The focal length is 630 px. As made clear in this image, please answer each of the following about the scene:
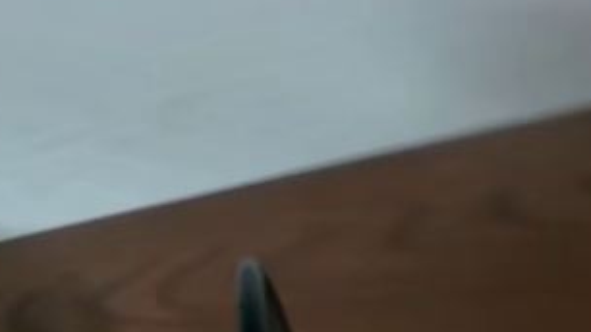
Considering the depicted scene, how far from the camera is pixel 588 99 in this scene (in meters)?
0.55

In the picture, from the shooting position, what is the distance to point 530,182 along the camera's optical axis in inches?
22.17

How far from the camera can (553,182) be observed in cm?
55.5

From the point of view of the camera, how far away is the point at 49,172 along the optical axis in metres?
0.65

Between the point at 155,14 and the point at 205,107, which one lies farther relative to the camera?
the point at 205,107

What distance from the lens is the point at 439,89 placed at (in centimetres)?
54.1

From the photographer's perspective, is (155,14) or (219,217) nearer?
(155,14)

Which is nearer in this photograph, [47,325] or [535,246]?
[535,246]

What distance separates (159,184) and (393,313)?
282 millimetres

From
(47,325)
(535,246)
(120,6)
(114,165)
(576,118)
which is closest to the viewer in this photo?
(120,6)

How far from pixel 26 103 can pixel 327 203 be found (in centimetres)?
29.7

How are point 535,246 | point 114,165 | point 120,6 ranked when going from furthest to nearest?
point 114,165, point 535,246, point 120,6

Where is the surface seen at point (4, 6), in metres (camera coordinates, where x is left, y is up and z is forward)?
(0.214, 0.116, 0.463)

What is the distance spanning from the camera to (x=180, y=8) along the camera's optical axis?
46.7 cm

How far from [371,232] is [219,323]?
17.3cm

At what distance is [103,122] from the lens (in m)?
0.58

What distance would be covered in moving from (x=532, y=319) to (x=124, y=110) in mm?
389

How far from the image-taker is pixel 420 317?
1.753ft

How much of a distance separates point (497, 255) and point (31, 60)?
16.58 inches

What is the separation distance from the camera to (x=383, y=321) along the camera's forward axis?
546 mm

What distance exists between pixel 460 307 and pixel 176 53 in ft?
1.03

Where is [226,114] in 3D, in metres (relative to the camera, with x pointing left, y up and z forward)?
(0.062, 0.045, 0.567)

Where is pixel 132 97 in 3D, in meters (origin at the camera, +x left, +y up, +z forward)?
(0.142, 0.059, 0.547)
